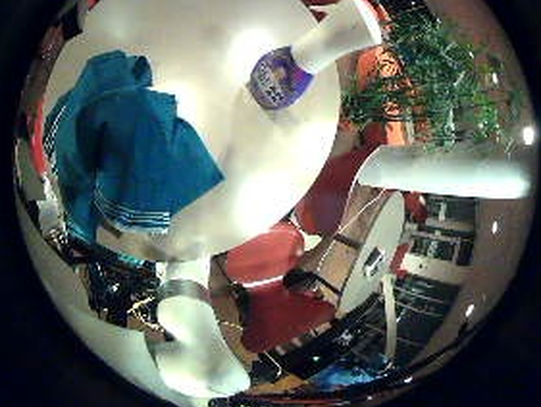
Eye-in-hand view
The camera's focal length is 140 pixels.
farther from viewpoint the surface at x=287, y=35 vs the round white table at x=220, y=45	surface at x=287, y=35
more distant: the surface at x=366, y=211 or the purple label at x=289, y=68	surface at x=366, y=211
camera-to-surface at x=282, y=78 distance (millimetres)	160
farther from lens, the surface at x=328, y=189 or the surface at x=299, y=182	surface at x=328, y=189
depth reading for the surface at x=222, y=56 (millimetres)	189
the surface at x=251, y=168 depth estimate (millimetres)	289
